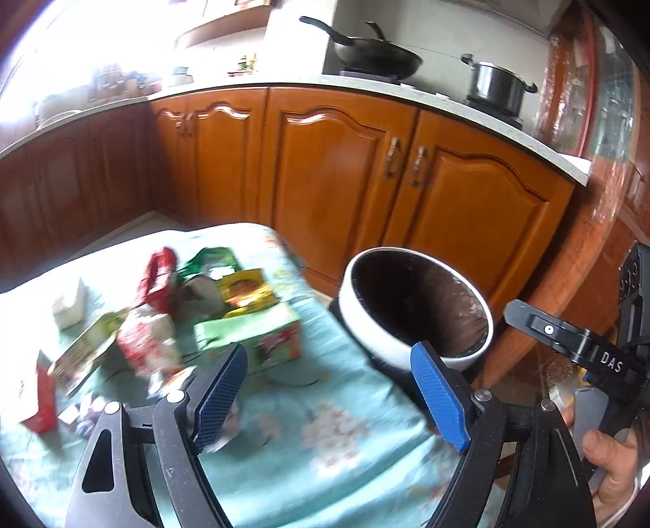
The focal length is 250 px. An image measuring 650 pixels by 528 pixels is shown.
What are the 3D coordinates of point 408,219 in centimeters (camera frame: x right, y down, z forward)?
(21.5, -15.1, 63.4)

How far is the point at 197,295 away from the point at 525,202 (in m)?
0.685

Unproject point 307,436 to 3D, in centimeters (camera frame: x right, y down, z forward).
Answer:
(-1.4, 12.2, 17.0)

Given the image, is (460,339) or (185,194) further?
(185,194)

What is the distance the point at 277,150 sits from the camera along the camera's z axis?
0.702 metres

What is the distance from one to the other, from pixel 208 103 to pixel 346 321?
0.930m

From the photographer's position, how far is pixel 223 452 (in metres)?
0.147

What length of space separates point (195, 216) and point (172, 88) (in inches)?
25.12

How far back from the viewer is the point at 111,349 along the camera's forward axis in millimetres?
157

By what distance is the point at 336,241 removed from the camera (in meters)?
0.784

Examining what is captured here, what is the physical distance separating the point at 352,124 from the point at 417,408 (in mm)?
622

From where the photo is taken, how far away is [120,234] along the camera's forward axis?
3.430 ft

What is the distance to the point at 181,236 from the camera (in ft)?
1.141

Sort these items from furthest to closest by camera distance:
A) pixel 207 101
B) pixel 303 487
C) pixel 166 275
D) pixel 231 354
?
pixel 207 101, pixel 166 275, pixel 303 487, pixel 231 354

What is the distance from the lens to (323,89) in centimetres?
53.6

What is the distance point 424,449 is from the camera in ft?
0.545

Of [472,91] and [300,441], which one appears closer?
[300,441]

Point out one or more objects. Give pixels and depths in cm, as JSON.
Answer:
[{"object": "desk", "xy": [325, 426], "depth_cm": 17.9}]
